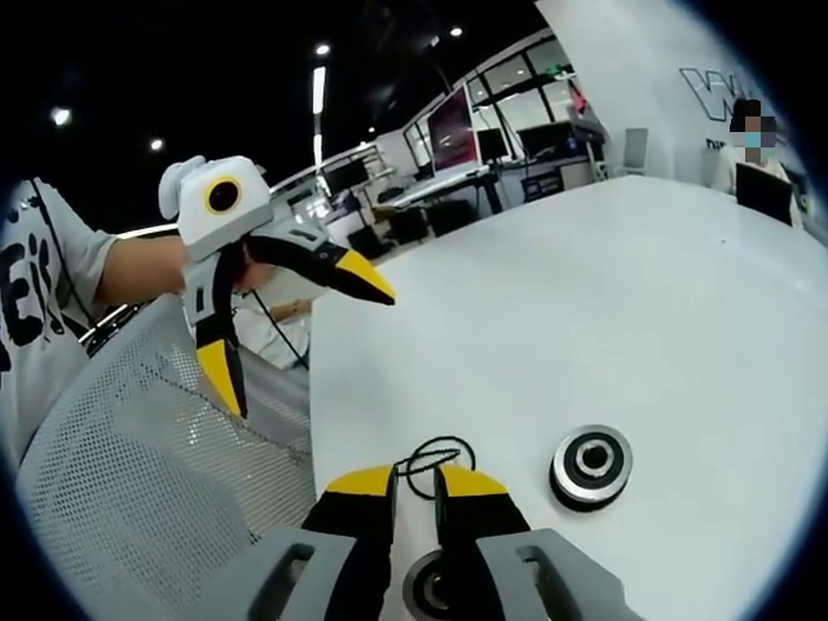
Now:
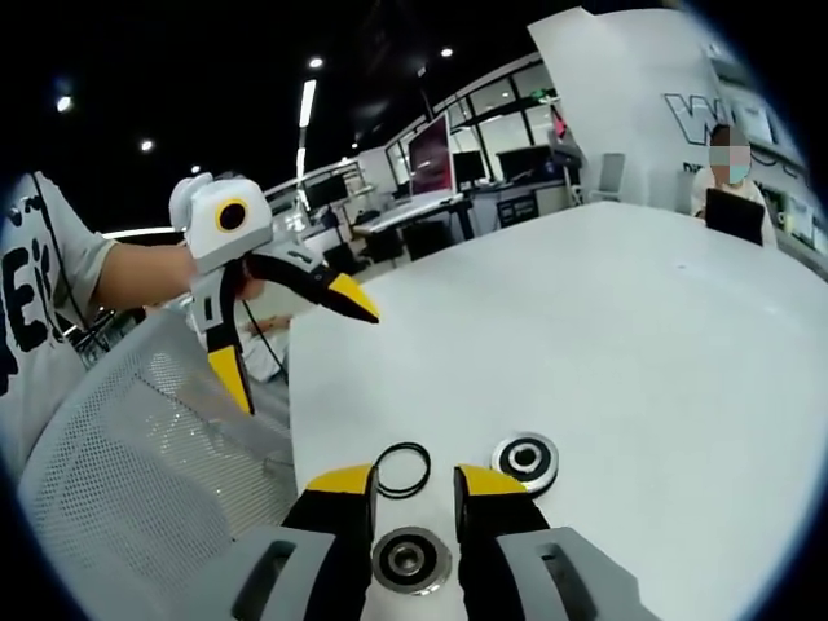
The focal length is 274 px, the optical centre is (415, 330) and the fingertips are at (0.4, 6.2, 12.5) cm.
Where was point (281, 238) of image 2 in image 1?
[282, 217]
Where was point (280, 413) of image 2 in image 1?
[300, 402]
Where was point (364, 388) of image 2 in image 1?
[389, 374]
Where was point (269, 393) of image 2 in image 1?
[290, 381]
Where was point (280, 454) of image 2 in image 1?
[304, 443]
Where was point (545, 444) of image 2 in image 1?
[616, 440]
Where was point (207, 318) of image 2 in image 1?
[198, 310]
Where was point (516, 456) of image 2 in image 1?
[584, 455]
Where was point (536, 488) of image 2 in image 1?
[604, 496]
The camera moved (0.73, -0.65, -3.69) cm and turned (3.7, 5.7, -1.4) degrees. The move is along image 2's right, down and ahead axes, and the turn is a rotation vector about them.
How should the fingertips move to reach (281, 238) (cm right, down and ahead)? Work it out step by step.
Match in image 1: (282, 217)
Lens distortion: too large to triangulate
Estimated depth ≈ 21.6 cm
Right of the camera ≈ -12.1 cm
Down from the camera ≈ -8.3 cm
Offset = (right, down, depth) - fingertips = (-12.1, -8.3, 21.6) - (0.4, 6.2, 12.5) = (-12.5, -14.5, 9.1) cm
Between the fingers? no
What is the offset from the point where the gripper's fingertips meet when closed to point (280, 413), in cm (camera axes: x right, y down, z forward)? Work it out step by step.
Match in image 1: (300, 402)
Lens distortion: too large to triangulate
Estimated depth ≈ 28.5 cm
Right of the camera ≈ -16.0 cm
Down from the camera ≈ 9.7 cm
Offset = (right, down, depth) - fingertips = (-16.0, 9.7, 28.5) - (0.4, 6.2, 12.5) = (-16.4, 3.5, 16.0) cm
Between the fingers? no
